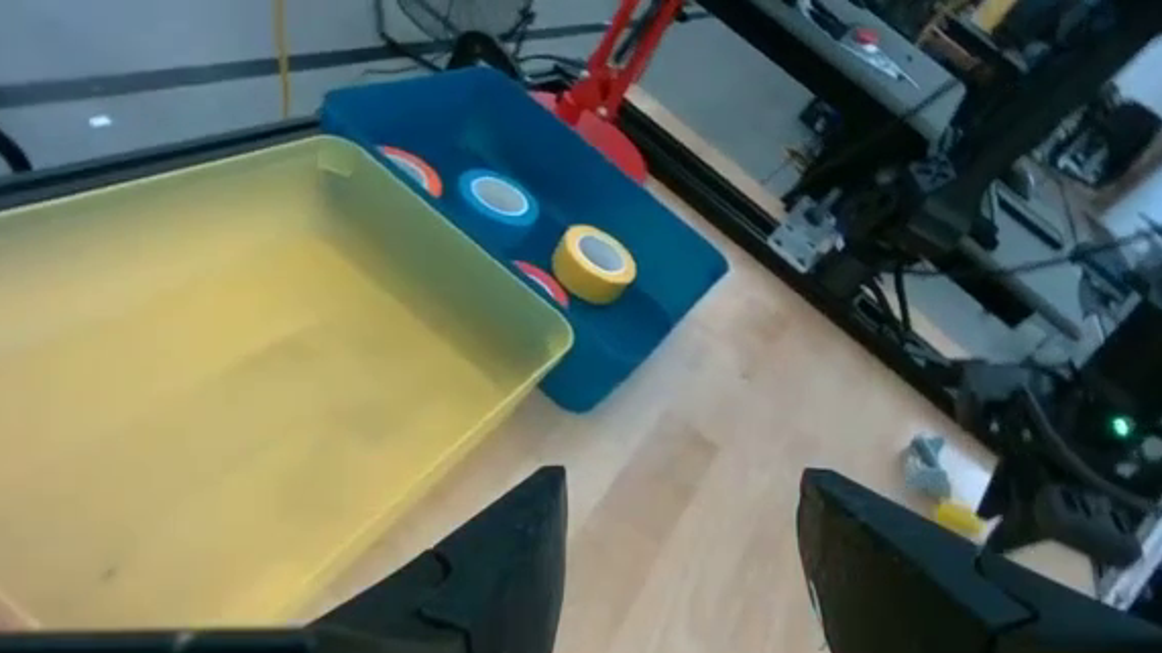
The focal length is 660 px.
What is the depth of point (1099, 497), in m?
0.406
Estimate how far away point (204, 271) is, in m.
0.345
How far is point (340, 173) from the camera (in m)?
0.385
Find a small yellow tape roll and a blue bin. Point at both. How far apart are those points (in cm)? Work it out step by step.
Small yellow tape roll: pixel (593, 257), depth: about 49.7 cm
Blue bin: pixel (460, 114), depth: about 52.2 cm
Gap in the image plane: about 15.9 cm
Depth gap = 52.2 - 49.7 = 2.5 cm
Distance = sqrt(gap in the image plane^2 + depth gap^2) = sqrt(15.9^2 + 2.5^2) = 16.1 cm
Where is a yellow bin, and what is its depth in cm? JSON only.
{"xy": [253, 344], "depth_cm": 33.9}
